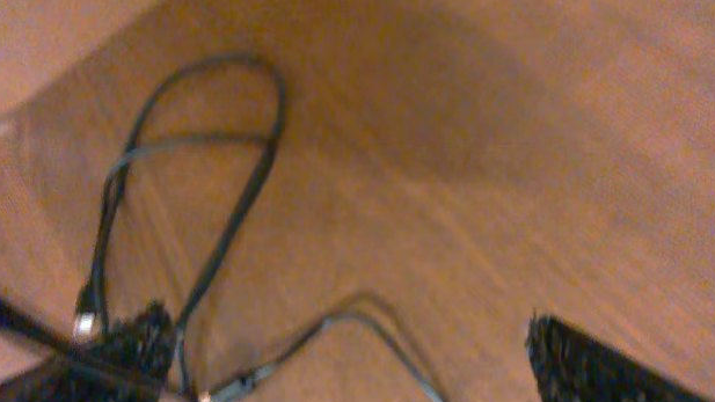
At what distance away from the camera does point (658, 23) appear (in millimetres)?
223

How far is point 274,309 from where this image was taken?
200 millimetres

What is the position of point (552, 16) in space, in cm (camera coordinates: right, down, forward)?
(12.3, -11.6, 23.4)

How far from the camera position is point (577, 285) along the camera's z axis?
18.4cm

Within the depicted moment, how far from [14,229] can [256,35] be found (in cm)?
20.1

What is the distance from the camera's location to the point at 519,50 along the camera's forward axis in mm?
230

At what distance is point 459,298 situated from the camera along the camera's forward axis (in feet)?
0.62

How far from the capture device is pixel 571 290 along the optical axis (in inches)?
7.22

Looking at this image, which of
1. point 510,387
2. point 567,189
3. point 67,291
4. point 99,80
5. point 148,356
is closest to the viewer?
point 148,356

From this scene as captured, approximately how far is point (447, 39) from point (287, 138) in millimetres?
120

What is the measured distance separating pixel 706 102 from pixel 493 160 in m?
0.12

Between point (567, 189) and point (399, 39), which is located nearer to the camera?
point (567, 189)

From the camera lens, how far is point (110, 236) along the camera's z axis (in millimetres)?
227

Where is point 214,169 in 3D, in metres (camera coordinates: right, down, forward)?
(-0.088, -0.019, 0.232)

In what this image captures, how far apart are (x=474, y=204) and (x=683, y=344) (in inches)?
4.42

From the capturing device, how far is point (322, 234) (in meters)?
0.21

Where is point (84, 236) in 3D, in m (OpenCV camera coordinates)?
(-0.168, 0.022, 0.230)

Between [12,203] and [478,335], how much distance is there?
299 millimetres

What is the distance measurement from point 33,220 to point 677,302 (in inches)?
14.41

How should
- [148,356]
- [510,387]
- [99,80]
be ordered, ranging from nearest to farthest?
1. [148,356]
2. [510,387]
3. [99,80]

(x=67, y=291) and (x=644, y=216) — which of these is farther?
(x=67, y=291)

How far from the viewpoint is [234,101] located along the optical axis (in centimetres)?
24.6
